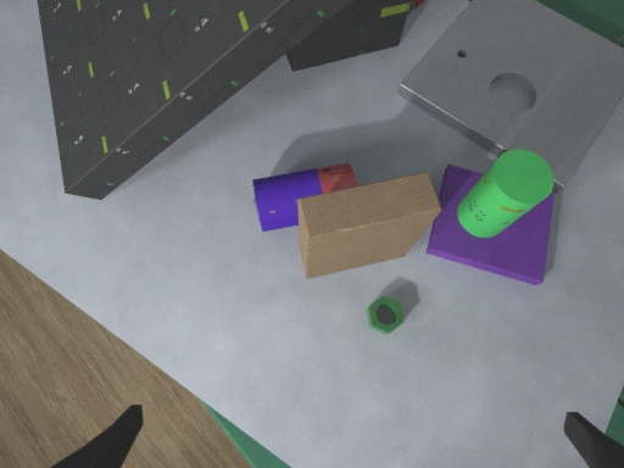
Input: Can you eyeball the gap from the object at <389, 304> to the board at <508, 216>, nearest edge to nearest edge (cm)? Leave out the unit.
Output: 4.0
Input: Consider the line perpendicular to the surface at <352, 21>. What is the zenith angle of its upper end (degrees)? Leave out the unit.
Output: 90
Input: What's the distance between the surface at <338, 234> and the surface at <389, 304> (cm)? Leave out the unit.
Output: 7.8
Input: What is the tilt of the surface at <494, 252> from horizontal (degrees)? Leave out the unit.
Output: 0
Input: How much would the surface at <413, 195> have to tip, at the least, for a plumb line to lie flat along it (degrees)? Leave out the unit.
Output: 90
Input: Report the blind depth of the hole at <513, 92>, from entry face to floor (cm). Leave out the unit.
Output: 0.7
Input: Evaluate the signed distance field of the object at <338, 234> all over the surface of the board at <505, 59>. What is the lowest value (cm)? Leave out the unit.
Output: 8.9
